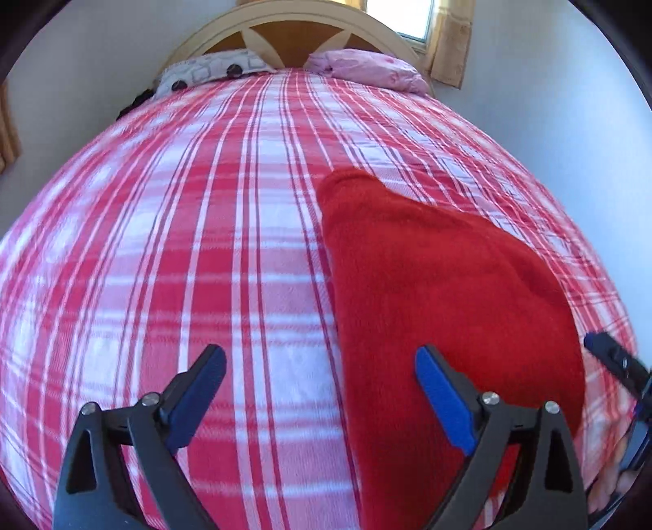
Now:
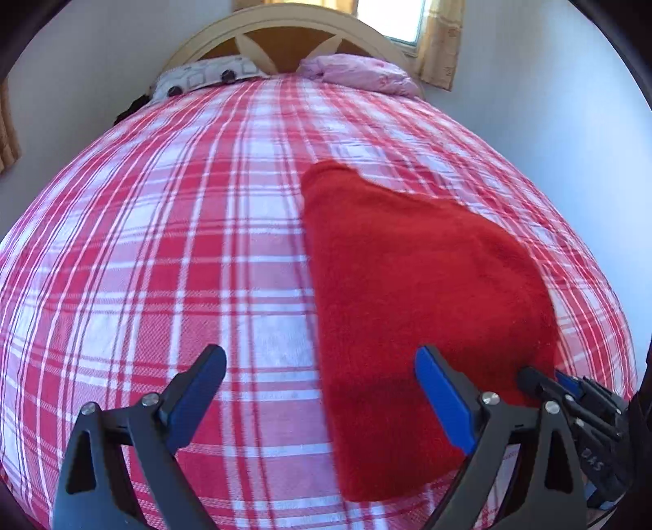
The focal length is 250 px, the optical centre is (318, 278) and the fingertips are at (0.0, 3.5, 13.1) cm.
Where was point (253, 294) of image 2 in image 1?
[267, 319]
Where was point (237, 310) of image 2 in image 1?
[250, 338]
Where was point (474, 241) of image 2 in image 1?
[497, 257]
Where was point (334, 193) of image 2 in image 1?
[358, 205]
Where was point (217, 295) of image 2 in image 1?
[227, 320]
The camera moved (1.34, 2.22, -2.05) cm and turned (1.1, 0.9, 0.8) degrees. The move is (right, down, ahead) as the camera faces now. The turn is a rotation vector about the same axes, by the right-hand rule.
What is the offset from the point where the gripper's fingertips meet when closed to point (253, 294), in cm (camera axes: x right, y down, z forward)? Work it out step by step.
Same point in image 1: (267, 319)
Lens distortion: small
Without the rotation = (267, 319) rotated by (-1.1, -0.9, -0.8) degrees = (263, 325)
Shift in y = 325 - 294 = 31 px
Pixels from centre = 325 - 278 = 47 px
Depth = (focal length * move down - pixels from centre * move ahead) / shift = (250 * 2.22 - 47 * (-2.05)) / 31 = (555 - (-96.35)) / 31 = 651.35 / 31 = 21.0 cm
Right of the camera: about -5.6 cm
Down from the camera: about 1.4 cm
From the fingertips = (right, down, depth) - fingertips = (-5.6, 1.4, 21.0) - (0.0, 3.5, 13.1) = (-5.6, -2.1, 7.9) cm
Between the fingers? no
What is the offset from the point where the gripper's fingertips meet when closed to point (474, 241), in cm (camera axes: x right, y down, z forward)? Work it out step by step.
Same point in image 1: (497, 257)
Lens distortion: too large to triangulate
Depth: about 18.4 cm
Right of the camera: about 13.4 cm
Down from the camera: about -3.2 cm
From the fingertips = (right, down, depth) - fingertips = (13.4, -3.2, 18.4) - (0.0, 3.5, 13.1) = (13.4, -6.7, 5.3) cm
Between the fingers? no
